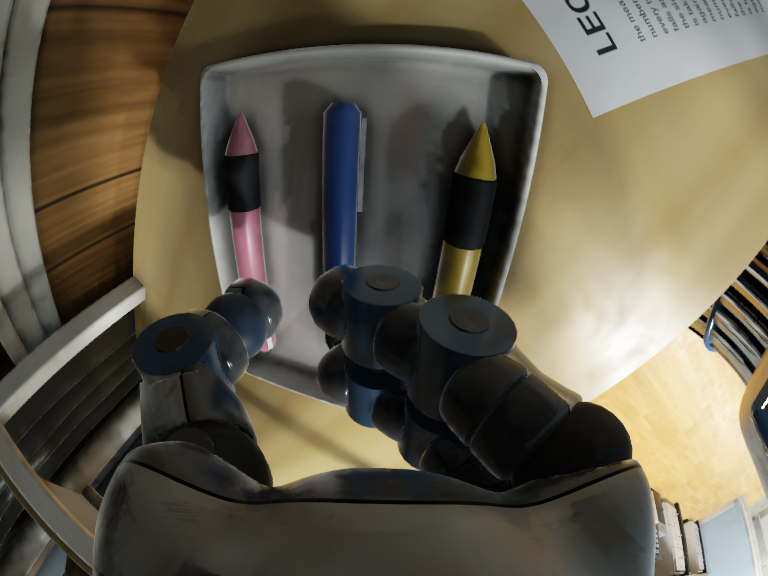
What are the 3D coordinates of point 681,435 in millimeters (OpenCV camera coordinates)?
(1623, 805, 987)

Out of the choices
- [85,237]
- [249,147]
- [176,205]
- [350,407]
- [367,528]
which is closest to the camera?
[367,528]

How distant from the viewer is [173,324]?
7.6 centimetres

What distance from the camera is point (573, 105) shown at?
0.296ft

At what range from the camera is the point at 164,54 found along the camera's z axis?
0.175 m

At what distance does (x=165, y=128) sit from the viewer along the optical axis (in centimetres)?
14.1

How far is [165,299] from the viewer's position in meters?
0.221

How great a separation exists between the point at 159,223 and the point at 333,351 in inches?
7.05

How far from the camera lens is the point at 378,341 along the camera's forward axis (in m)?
0.072

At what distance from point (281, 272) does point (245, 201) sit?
0.047 metres

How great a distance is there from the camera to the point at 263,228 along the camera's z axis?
0.154 meters

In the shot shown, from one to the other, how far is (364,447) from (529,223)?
216 millimetres

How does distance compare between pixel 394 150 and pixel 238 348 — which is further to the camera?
pixel 394 150

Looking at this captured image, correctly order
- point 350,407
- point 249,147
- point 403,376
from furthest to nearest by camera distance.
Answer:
1. point 249,147
2. point 350,407
3. point 403,376

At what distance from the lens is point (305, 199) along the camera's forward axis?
0.457ft

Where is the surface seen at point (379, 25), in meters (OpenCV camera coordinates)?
(-0.002, -0.107, 0.094)

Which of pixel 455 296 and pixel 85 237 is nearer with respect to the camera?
pixel 455 296

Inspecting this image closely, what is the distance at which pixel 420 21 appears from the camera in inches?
3.53

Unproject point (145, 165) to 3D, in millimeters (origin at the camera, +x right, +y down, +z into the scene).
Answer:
(-166, -85, 159)

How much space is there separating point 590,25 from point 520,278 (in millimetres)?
118

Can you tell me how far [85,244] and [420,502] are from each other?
0.399 meters

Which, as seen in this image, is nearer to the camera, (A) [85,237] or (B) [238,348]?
(B) [238,348]

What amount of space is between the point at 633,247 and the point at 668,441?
1.913 meters
